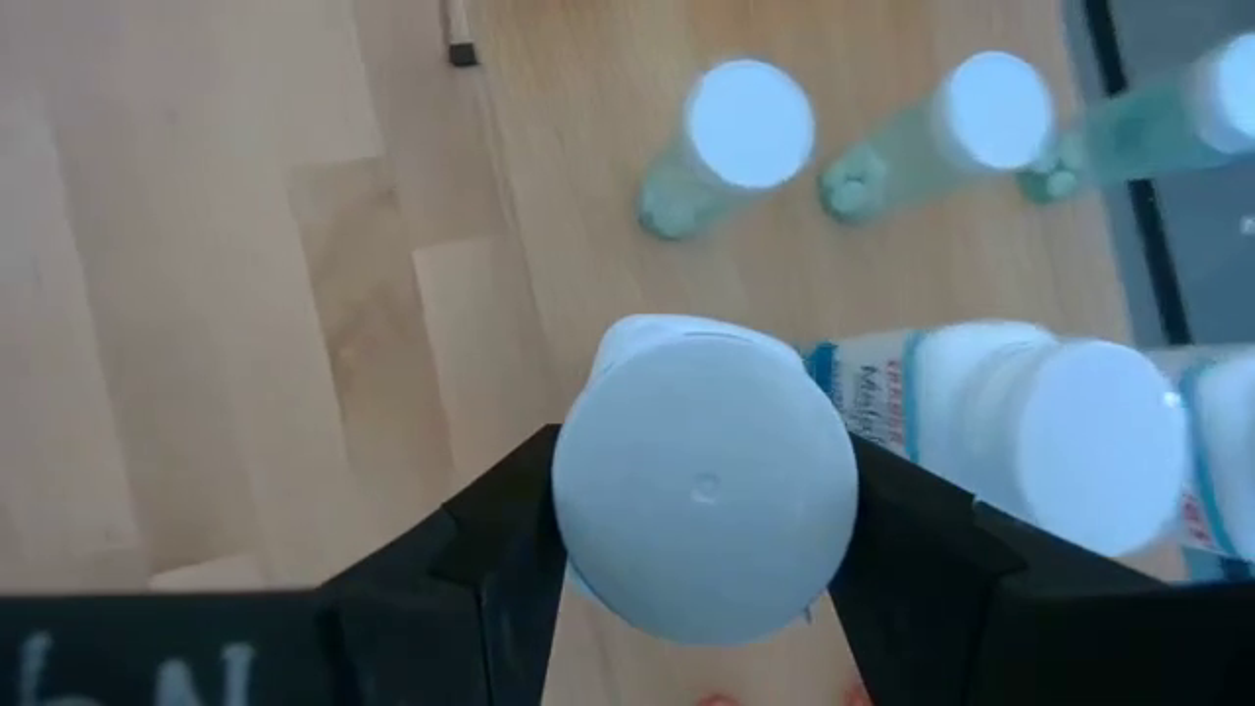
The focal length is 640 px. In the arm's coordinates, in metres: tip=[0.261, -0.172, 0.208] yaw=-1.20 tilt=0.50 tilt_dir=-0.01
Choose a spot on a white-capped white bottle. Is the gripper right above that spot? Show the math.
White-capped white bottle: pixel (701, 481)
Spot straight below the gripper: (689, 461)
Offset right in the image ≈ -0.007 m
Offset up in the image ≈ -0.002 m
Image right, in the arm's axes = (cos(yaw), sin(yaw)) = (cos(-1.20), sin(-1.20)) = (0.362, -0.932)
Image up, in the arm's axes = (-sin(yaw), cos(yaw)) = (0.932, 0.362)
Move = offset right * image right + offset up * image up = -0.007 * (0.362, -0.932) + (-0.002) * (0.932, 0.362) = (-0.004, 0.006) m
Target = tip + move = (0.261, -0.172) + (-0.004, 0.006) = (0.257, -0.166) m
Distance to move = sqrt((-0.004)^2 + 0.006^2) = 0.007 m
Lined up (within 0.02 m)? 0.007 < 0.02, so yes
